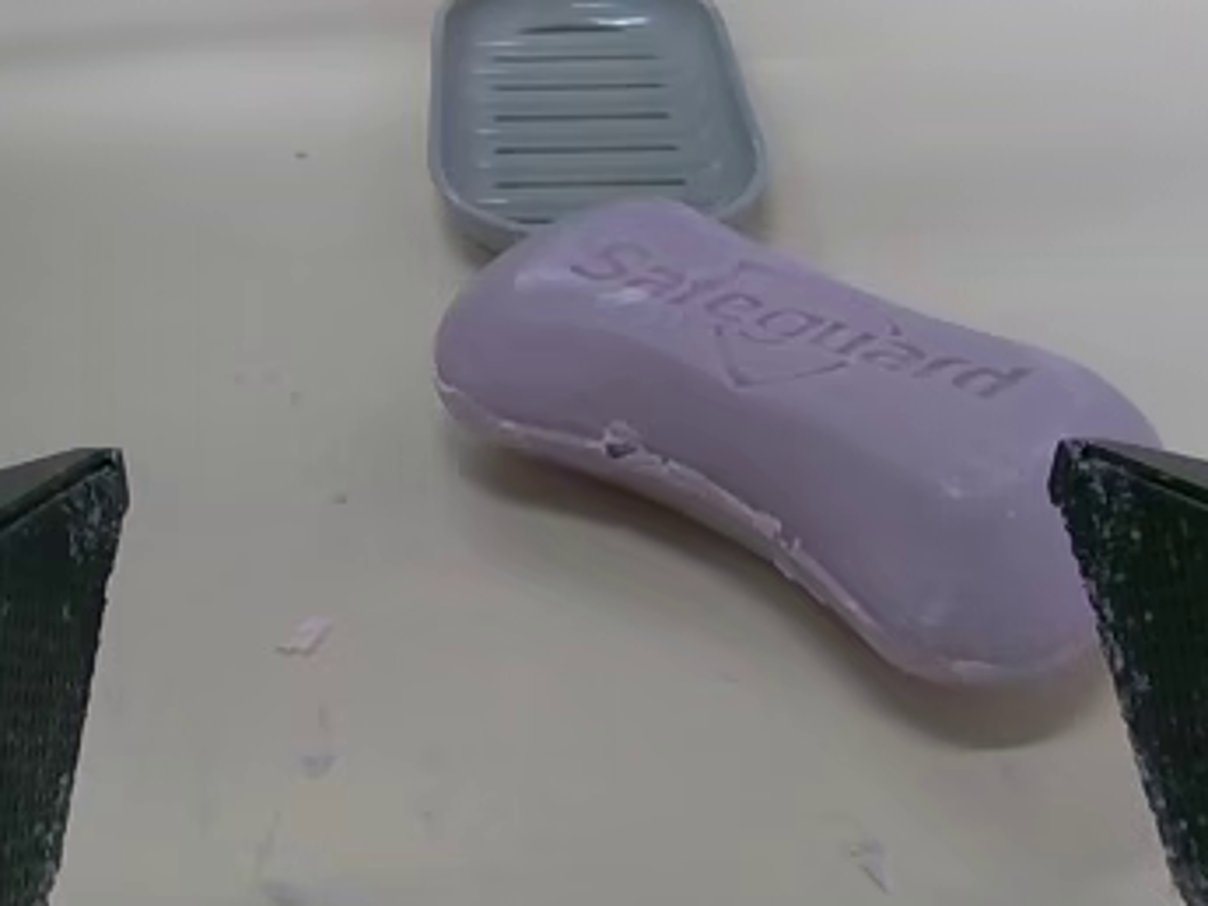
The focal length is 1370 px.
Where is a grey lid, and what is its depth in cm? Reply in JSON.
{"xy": [586, 85], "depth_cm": 24.7}
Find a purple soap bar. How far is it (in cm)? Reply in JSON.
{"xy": [866, 442], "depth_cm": 14.8}
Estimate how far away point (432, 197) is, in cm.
23.7
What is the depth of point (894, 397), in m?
0.151
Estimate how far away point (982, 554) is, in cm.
13.9
